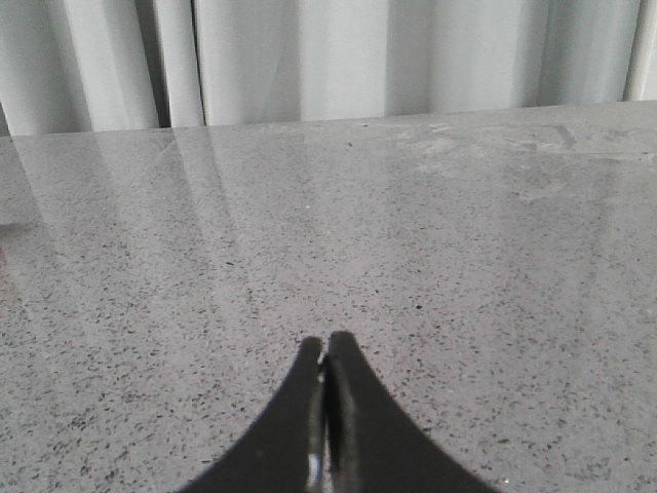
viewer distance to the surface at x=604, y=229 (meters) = 0.338
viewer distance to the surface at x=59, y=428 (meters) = 0.210
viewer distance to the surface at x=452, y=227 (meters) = 0.355
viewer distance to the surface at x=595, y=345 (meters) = 0.236
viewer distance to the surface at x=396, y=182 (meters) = 0.439
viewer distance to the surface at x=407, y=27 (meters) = 0.607
